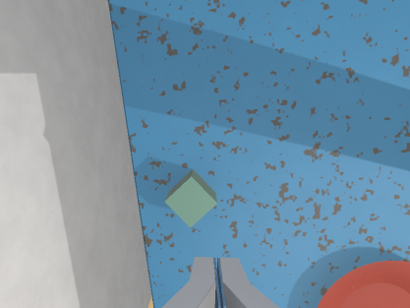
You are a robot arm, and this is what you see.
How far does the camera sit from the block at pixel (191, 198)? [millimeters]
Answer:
227 mm, roughly.
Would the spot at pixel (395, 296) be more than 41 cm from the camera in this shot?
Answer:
no
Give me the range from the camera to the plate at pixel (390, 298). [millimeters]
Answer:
The plate at pixel (390, 298) sits about 276 mm away.
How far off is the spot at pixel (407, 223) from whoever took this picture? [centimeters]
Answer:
Roughly 26.8 cm from the viewpoint.
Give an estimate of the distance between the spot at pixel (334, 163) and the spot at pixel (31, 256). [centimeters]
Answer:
Close to 37.0 cm.
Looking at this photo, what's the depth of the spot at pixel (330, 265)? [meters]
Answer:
Roughly 0.274 m.
